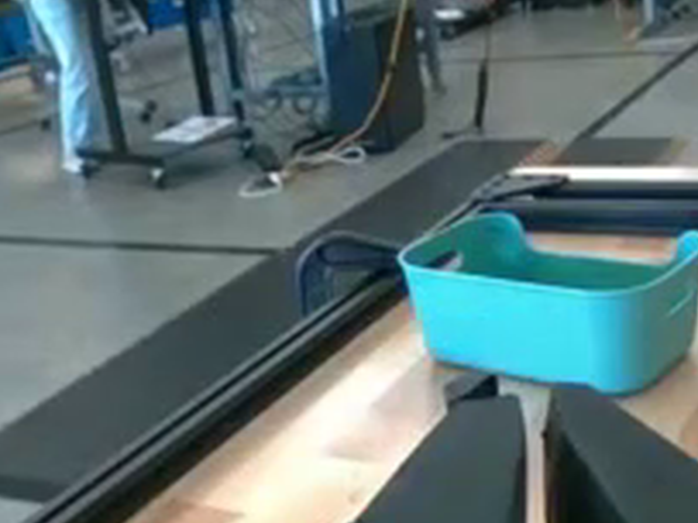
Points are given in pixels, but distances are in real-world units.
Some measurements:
spatial distance the spot at pixel <644, 414> to the spot at pixel <208, 208> = 3.1 m.
greater camera distance (the spot at pixel <242, 424>, the spot at pixel <644, 414>) = The spot at pixel <242, 424>.
line length the spot at pixel <18, 359> to the spot at pixel <53, 15> = 1.9 m.
